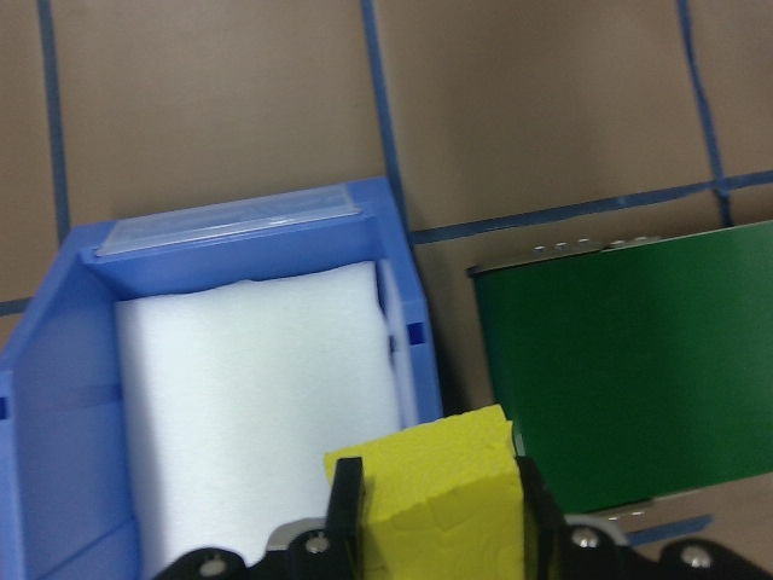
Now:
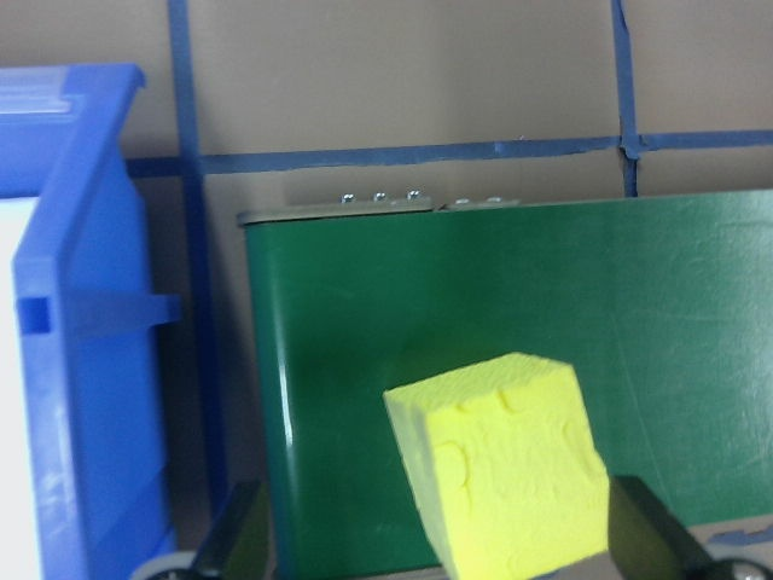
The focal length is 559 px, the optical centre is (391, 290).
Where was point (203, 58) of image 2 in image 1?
[404, 164]
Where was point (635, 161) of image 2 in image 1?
[726, 198]
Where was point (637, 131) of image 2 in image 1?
[724, 175]
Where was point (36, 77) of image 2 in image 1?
[331, 194]
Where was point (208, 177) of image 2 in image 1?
[416, 246]
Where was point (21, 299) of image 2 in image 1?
[408, 324]
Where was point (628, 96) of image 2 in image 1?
[713, 151]
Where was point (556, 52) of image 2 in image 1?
[654, 126]
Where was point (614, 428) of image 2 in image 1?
[756, 391]
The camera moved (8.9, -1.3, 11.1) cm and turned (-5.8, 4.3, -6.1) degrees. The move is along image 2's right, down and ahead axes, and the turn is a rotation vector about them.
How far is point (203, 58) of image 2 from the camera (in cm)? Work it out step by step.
Match in image 1: (404, 164)
Lens distortion: small
Without the rotation = (404, 164) rotated by (5.8, -4.3, 6.1) degrees = (379, 103)
Parallax in x = 379 - 203 = 176 px
Pixels from centre = 379 - 391 = -12 px
Depth = (focal length * move right - pixels from centre * move ahead) / parallax = (559 * 8.9 - (-12) * 11.1) / 176 = (4975.1 - (-133.2)) / 176 = 5108.3 / 176 = 29.0 cm
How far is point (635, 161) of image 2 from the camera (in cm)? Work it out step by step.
Match in image 1: (726, 198)
Lens distortion: small
Without the rotation = (726, 198) rotated by (5.8, -4.3, 6.1) degrees = (687, 177)
Parallax in x = 687 - 635 = 52 px
Pixels from centre = 687 - 391 = 296 px
Depth = (focal length * move right - pixels from centre * move ahead) / parallax = (559 * 8.9 - 296 * 11.1) / 52 = (4975.1 - 3285.6) / 52 = 1689.5 / 52 = 32.5 cm
